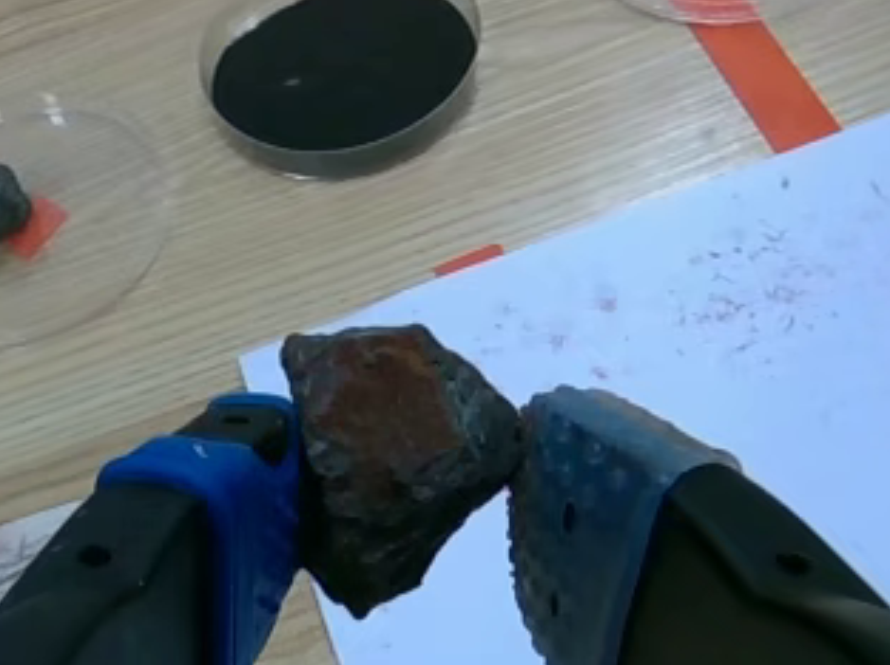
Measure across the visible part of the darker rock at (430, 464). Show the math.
Physical span: about 2.5 cm
Edge pixels: (308, 477), (517, 456)
Apparent span = sqrt((517 - 308)^2 + (477 - 456)^2) = 210 px
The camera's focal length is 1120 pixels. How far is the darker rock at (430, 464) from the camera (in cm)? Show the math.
Distance = focal length * physical span / apparent span = 1120 * 2.5 / 210 = 13.3 cm
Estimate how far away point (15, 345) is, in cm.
33.2
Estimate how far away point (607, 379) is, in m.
0.294
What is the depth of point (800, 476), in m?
0.274
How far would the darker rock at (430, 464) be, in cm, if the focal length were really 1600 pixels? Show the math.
Distance = focal length * physical span / apparent span = 1600 * 2.5 / 210 = 19.0 cm
